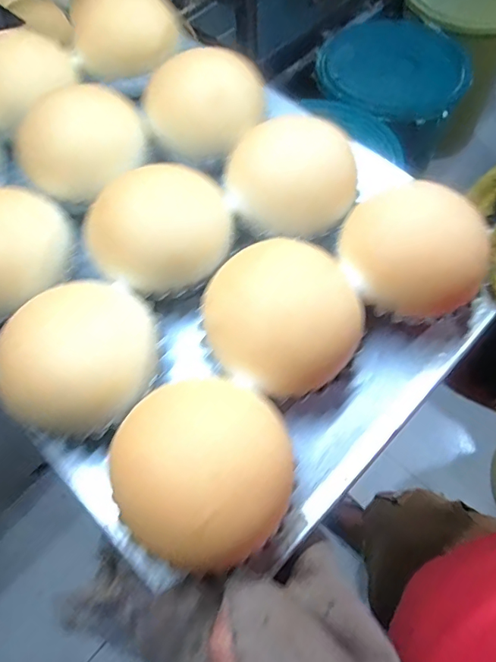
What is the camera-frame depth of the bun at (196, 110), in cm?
35.3
